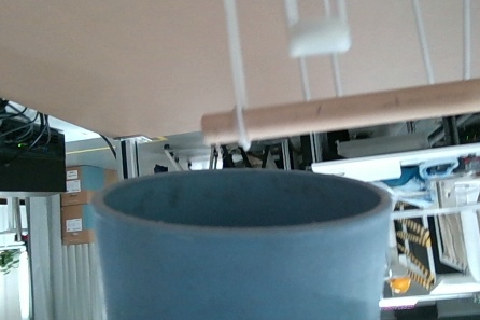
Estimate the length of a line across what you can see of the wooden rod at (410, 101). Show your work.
True span ≈ 1.3 cm
Edge pixels: (409, 88), (413, 120)
Span in pixels = √((413 - 409)² + (120 - 88)²) = 32 px
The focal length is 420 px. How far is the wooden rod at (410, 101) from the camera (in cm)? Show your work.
Distance from the camera = focal length · true span / span in pixels = 420 · 1.3 / 32 = 17.1 cm
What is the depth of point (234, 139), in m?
0.18
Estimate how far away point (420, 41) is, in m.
0.54
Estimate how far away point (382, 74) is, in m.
0.67
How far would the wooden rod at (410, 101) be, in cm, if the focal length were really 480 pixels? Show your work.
Distance from the camera = focal length · true span / span in pixels = 480 · 1.3 / 32 = 19.5 cm
